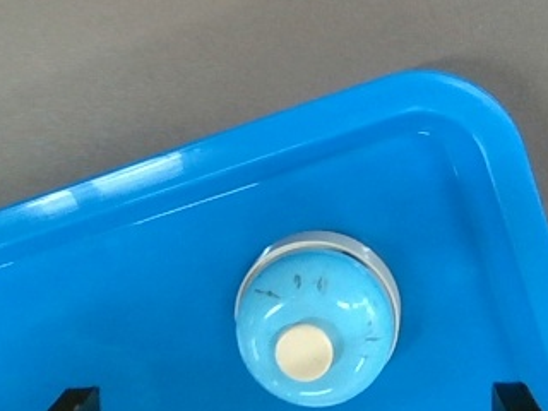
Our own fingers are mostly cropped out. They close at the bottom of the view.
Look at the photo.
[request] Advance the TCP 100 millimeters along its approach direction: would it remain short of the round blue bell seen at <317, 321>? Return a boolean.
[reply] false
